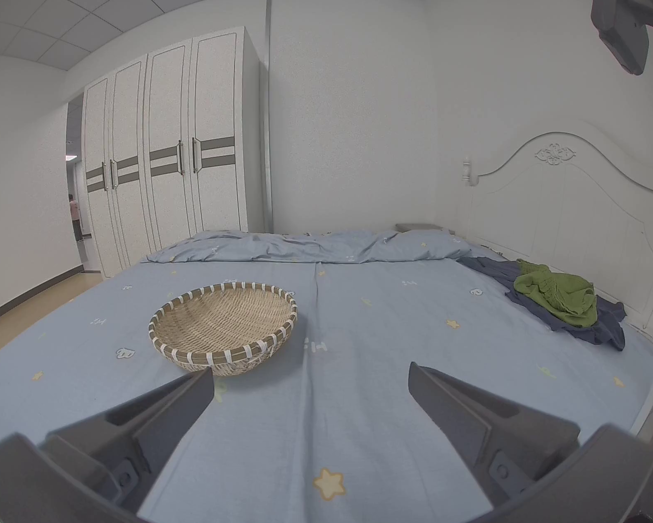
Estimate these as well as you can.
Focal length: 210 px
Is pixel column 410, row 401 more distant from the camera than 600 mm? no
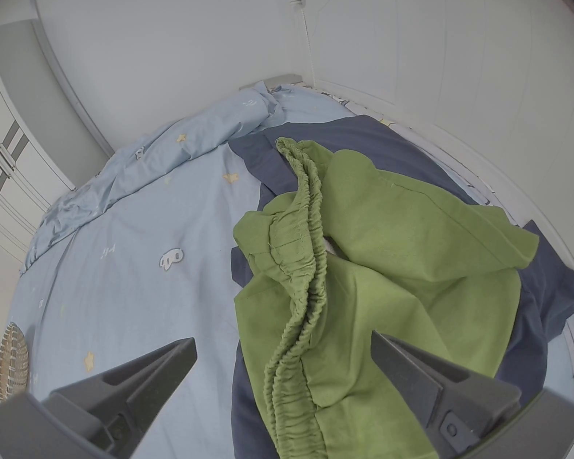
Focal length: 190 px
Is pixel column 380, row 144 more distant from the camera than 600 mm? no
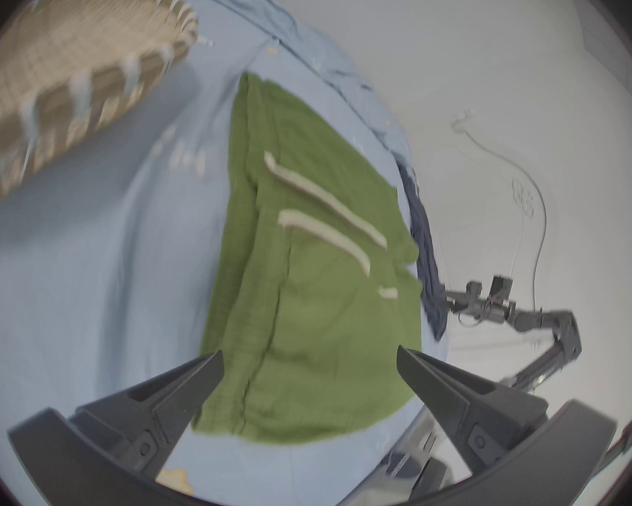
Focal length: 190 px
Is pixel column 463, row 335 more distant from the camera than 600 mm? yes
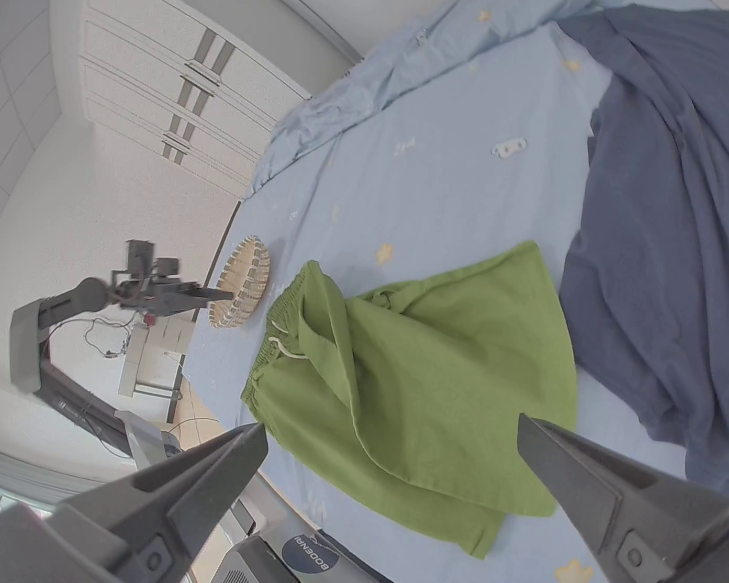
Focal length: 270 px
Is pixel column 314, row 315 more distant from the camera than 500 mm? no
